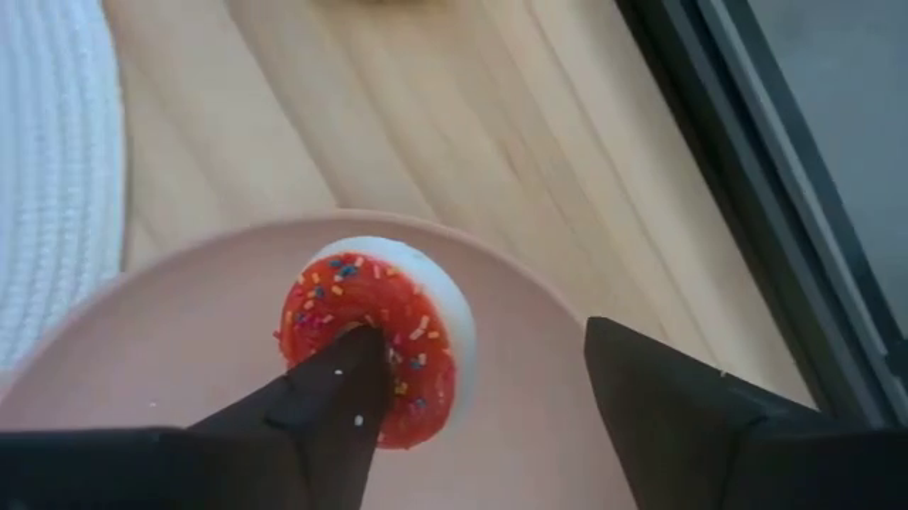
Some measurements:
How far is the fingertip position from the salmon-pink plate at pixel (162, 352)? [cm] The fingertips are 10.6 cm from the salmon-pink plate at pixel (162, 352).
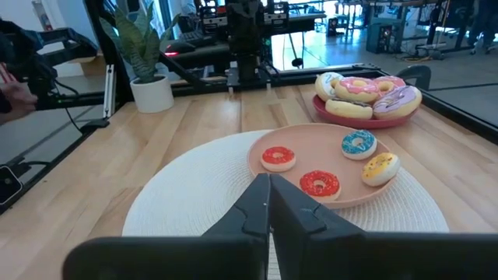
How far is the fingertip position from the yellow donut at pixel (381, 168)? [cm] The fingertips are 23.3 cm from the yellow donut at pixel (381, 168).
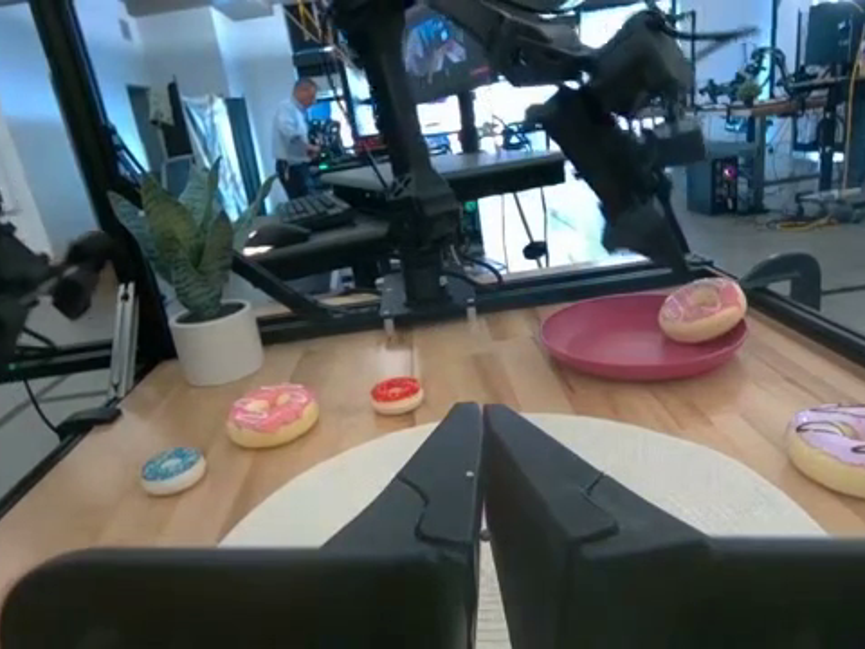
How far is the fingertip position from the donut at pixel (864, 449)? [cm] The fingertips are 34.6 cm from the donut at pixel (864, 449).
